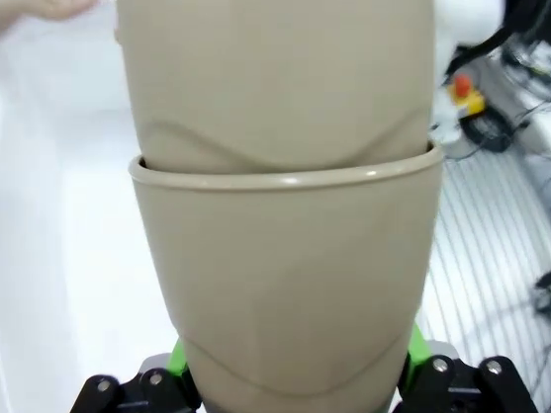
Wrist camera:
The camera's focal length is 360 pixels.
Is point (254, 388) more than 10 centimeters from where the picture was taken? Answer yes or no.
No.

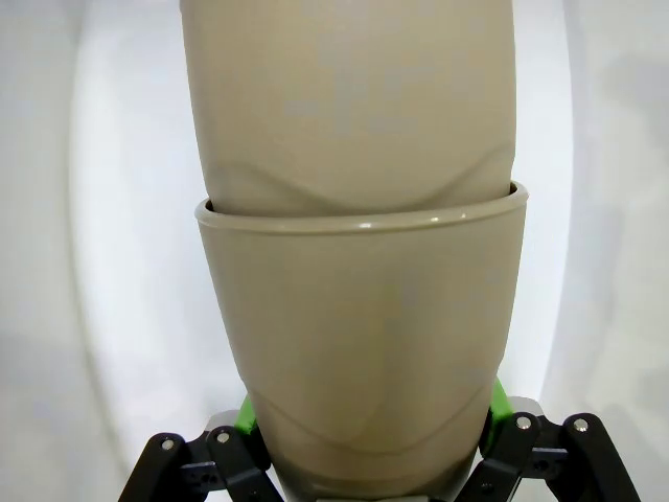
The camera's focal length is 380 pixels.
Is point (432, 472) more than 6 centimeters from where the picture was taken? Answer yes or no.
Yes.

